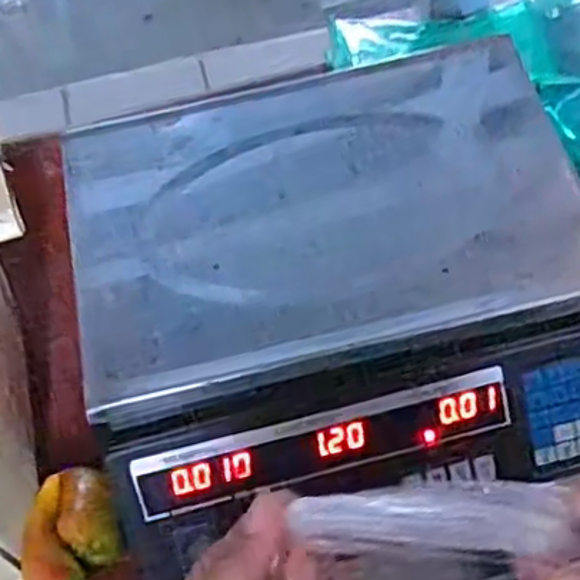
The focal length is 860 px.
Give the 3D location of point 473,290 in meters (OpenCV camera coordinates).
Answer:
(0.113, 0.000, 0.524)

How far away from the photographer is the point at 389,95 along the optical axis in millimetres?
601

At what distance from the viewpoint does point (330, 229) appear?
1.846ft

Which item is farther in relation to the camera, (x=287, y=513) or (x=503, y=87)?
(x=503, y=87)

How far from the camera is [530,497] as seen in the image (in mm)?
325

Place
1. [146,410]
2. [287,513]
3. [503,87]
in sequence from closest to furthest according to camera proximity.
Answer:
[287,513], [146,410], [503,87]

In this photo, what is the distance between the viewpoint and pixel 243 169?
589 millimetres

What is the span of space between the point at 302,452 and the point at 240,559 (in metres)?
0.21

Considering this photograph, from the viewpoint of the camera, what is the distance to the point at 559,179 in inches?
21.60

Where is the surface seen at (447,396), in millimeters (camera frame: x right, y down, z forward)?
(100, 67, 534)

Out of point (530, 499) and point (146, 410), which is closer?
point (530, 499)

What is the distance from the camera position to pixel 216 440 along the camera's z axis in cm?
52.9

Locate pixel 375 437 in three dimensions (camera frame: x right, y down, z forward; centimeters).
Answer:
(5.4, 9.3, 53.5)

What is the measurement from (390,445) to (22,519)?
24.0cm

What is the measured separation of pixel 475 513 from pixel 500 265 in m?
0.23

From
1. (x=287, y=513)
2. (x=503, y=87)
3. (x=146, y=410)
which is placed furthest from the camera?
(x=503, y=87)

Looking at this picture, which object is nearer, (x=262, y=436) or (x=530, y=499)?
(x=530, y=499)

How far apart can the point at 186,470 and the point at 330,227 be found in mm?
181

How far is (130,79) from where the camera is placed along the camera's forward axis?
128.6 centimetres

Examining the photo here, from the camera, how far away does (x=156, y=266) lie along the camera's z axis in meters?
0.56

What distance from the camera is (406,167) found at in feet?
1.89

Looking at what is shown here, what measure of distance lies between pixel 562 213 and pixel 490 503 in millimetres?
259

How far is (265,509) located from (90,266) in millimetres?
284
